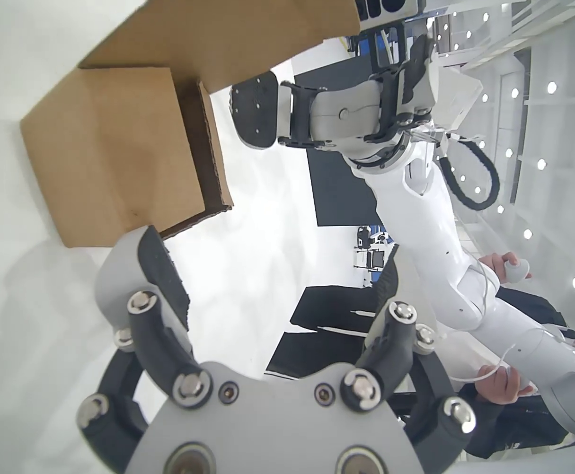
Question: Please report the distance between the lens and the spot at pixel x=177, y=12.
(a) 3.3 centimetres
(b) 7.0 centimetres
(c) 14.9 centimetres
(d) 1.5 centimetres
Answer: (b) 7.0 centimetres

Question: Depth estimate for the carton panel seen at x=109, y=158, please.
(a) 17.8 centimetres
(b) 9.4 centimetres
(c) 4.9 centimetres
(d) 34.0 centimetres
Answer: (b) 9.4 centimetres

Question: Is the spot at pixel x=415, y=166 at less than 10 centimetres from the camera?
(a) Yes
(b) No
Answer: (b) No

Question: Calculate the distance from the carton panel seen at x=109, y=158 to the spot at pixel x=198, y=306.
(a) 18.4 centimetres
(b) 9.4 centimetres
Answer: (a) 18.4 centimetres

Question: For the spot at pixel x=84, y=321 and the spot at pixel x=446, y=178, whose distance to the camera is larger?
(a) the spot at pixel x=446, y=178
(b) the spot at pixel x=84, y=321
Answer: (a) the spot at pixel x=446, y=178

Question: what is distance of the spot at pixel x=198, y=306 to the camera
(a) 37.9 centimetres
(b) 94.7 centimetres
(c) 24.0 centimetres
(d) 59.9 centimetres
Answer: (c) 24.0 centimetres

